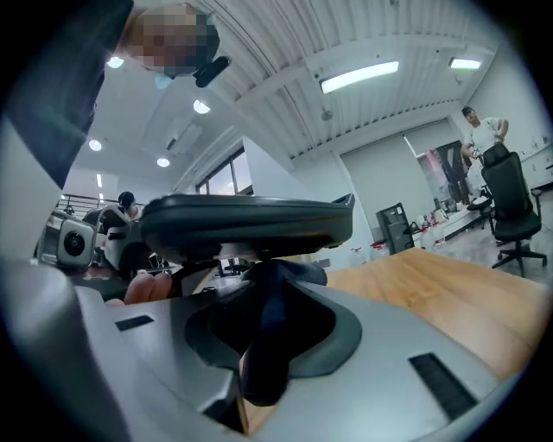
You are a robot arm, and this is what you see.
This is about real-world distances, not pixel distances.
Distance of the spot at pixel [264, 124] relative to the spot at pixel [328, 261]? 2.82 meters
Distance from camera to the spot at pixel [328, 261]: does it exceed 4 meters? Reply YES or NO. NO
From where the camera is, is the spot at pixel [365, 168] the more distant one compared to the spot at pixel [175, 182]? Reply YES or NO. NO
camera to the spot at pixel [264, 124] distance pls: 1.91 meters
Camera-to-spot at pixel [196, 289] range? 0.09 meters
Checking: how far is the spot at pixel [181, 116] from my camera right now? 2.83 meters
